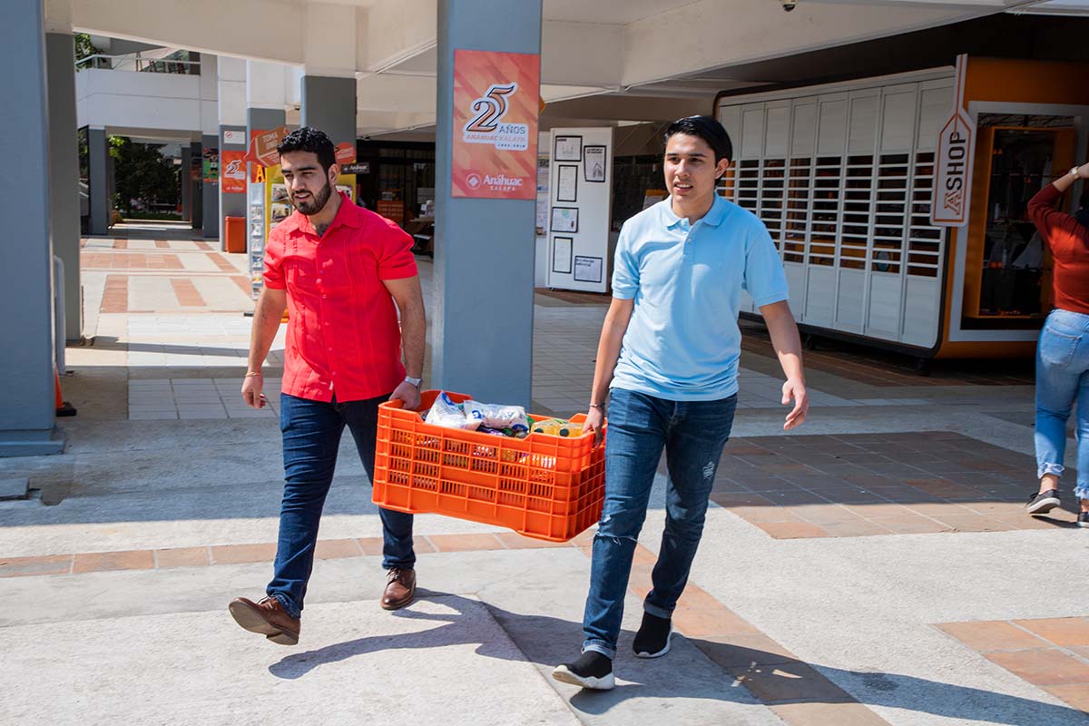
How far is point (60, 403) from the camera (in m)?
7.871
